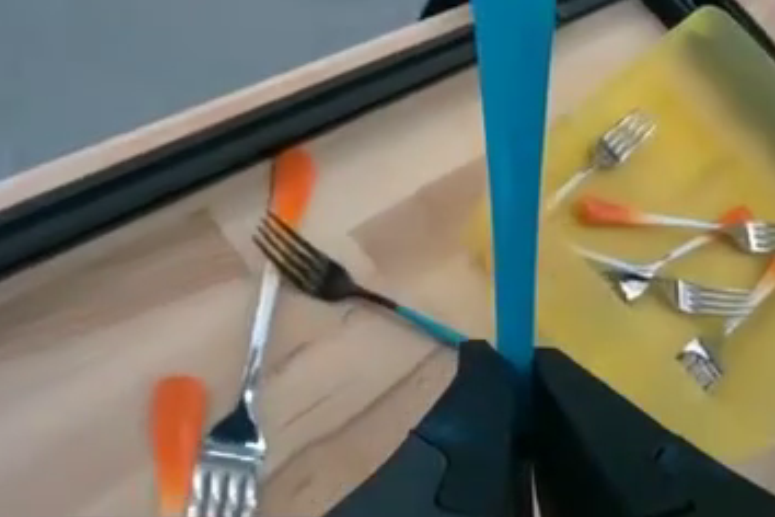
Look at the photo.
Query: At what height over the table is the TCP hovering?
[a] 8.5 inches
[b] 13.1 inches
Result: a
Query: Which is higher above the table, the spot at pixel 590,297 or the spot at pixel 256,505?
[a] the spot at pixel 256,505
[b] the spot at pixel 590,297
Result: b
